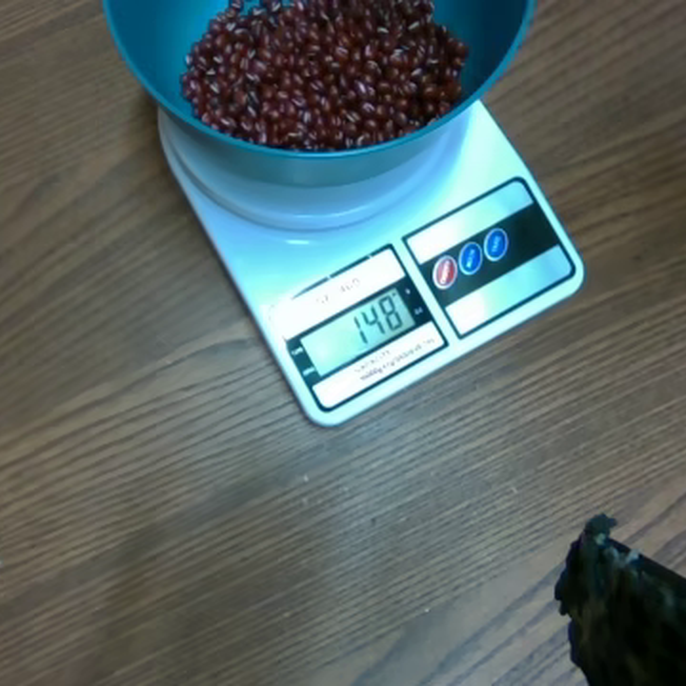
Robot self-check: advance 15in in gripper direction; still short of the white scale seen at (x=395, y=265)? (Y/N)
N
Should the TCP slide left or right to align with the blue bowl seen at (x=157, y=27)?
left
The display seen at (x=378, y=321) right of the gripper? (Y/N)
Y
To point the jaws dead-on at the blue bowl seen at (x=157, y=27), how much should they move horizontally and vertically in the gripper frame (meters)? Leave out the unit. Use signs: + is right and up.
[-0.054, 0.078]
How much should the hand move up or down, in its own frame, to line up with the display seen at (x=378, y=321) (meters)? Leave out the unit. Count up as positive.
-0.046
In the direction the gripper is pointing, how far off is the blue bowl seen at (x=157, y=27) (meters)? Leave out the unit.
0.230
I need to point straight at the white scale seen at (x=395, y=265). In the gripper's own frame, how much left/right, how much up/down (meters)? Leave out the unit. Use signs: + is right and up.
[0.055, -0.024]
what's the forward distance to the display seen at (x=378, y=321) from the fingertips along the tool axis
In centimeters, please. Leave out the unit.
19.7
